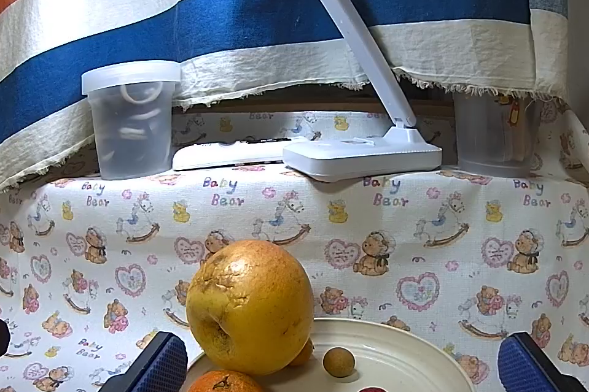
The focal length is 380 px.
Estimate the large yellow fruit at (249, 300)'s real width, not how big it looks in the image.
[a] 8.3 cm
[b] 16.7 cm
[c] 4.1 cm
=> [a] 8.3 cm
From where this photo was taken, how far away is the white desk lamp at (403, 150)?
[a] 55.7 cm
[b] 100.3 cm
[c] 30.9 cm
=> [c] 30.9 cm
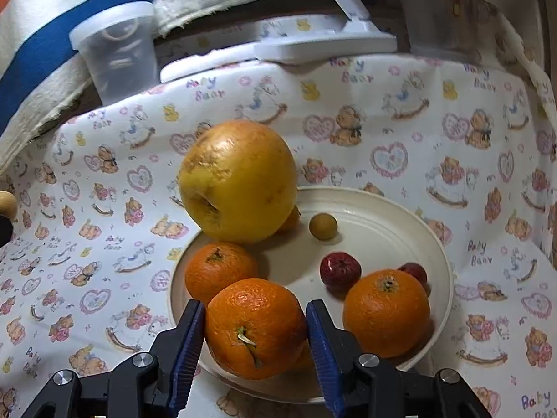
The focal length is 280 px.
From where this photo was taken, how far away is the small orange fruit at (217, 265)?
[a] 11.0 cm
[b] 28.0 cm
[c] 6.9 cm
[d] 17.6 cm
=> [d] 17.6 cm
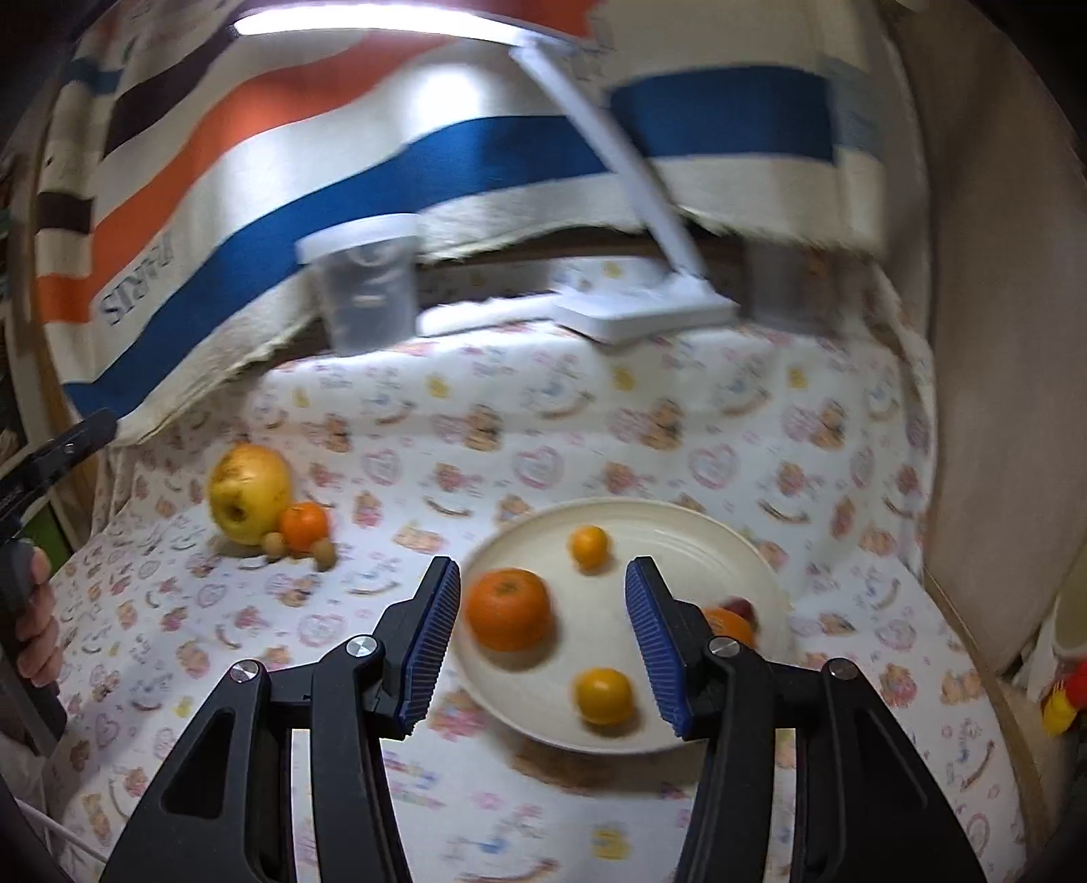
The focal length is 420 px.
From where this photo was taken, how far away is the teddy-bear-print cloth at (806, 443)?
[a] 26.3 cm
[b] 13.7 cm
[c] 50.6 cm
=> [a] 26.3 cm
